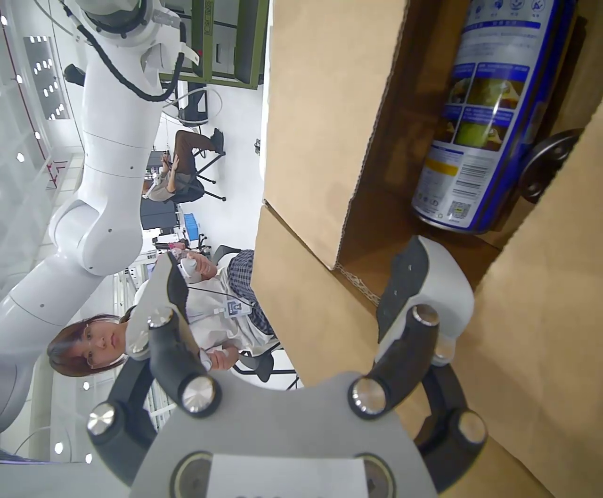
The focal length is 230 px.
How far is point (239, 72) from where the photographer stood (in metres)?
1.456

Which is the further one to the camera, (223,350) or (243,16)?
(243,16)

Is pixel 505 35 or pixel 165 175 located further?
pixel 165 175

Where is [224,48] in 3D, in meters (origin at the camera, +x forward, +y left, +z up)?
(1.426, 0.469, 1.268)

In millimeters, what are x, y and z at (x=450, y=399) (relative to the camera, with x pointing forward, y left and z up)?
(67, -50, -52)

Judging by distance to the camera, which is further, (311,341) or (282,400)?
(311,341)

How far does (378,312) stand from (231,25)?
1.959m

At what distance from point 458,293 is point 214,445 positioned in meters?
0.086

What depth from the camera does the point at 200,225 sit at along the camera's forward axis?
13.881 ft

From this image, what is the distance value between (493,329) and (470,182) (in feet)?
0.338

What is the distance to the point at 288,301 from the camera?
0.204 meters

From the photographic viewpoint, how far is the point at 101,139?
0.968ft

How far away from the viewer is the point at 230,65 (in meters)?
1.489

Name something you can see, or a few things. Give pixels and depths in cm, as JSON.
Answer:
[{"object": "blue spray can", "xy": [489, 118], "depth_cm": 12.7}]

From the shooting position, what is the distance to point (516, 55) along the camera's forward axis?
10.7 cm

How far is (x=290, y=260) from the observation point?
0.193 metres

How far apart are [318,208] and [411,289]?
7.9 cm

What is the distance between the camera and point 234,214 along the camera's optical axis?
265.2 cm
